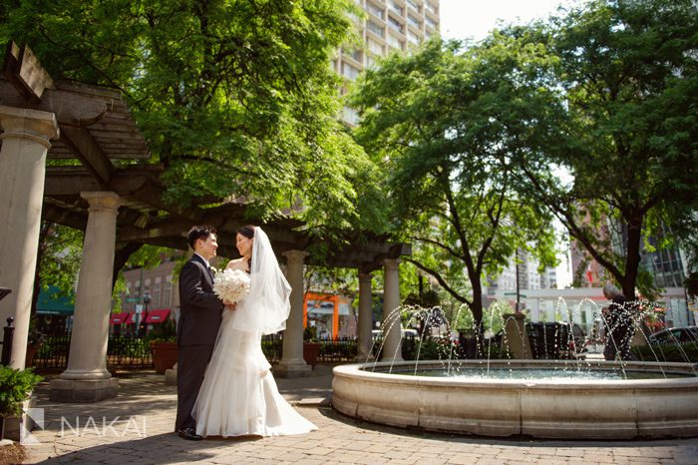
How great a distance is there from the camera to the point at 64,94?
729 cm

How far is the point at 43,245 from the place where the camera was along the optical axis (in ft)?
68.5

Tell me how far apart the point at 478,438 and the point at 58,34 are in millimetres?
10774

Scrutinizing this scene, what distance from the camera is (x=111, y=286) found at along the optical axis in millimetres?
10797

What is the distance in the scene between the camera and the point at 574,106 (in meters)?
20.2

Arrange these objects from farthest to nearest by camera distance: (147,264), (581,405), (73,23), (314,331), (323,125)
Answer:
(314,331), (147,264), (323,125), (73,23), (581,405)

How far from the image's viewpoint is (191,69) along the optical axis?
36.0 feet

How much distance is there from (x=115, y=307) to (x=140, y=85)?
21.8 meters

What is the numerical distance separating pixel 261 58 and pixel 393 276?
11.8 metres

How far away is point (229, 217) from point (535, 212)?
11.7 meters

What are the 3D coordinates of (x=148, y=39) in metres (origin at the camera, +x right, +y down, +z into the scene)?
(-4.43, -4.25, 11.03)

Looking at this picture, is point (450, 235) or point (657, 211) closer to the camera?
point (657, 211)

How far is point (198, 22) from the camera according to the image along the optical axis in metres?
11.7

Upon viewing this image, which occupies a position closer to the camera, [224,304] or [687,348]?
[224,304]

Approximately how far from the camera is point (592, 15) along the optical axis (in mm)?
18844

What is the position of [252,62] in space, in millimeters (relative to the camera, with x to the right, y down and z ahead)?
(-2343, -4139, 12195)

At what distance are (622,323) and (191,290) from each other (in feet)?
40.4

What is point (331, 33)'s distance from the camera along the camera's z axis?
13.8 m

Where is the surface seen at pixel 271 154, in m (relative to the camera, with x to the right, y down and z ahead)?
(-1.72, -1.75, 11.17)

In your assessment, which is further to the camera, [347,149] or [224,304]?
[347,149]

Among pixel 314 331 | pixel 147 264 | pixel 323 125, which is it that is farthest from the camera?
pixel 314 331

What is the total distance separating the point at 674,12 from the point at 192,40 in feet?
54.8

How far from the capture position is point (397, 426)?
7039 mm
